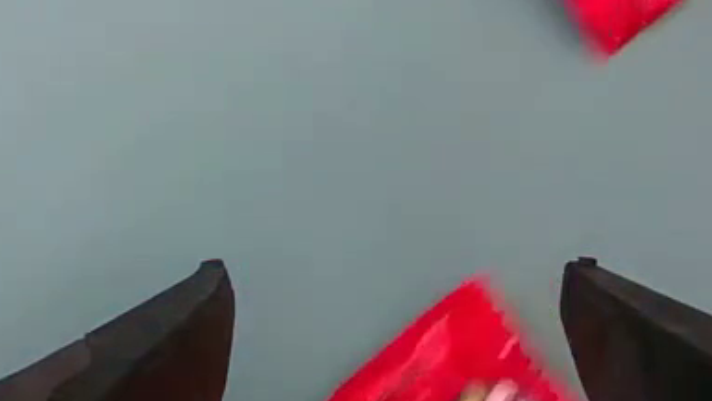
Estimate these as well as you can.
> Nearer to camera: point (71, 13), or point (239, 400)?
point (239, 400)
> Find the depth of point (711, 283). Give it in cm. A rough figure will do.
17
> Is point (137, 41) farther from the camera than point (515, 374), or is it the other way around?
point (137, 41)
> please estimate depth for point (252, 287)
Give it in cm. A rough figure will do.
16
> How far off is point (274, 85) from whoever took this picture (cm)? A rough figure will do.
18
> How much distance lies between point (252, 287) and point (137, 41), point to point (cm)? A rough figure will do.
8
